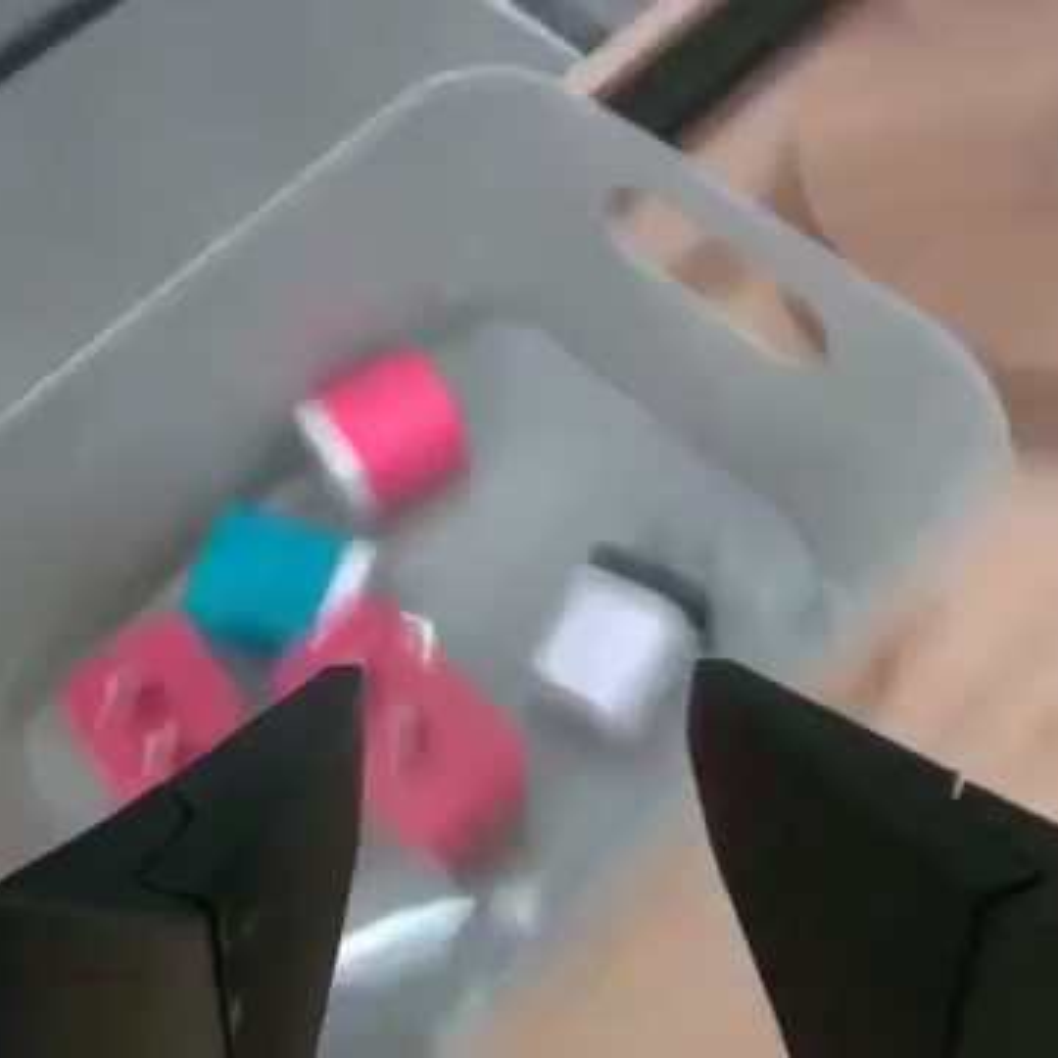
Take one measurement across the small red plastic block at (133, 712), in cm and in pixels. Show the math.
Real size ~ 3.0 cm
Edges: (86, 745), (212, 659)
Apparent size = sqrt((212 - 86)**2 + (745 - 659)**2) = 153 px
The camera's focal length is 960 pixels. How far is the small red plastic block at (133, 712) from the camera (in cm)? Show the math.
Depth = focal length * real size / apparent size = 960 * 3.0 / 153 = 18.8 cm
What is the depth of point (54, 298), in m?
1.28
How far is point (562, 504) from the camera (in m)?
0.26
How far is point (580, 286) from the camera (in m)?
0.24
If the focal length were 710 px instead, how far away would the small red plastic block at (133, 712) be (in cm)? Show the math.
Depth = focal length * real size / apparent size = 710 * 3.0 / 153 = 13.9 cm
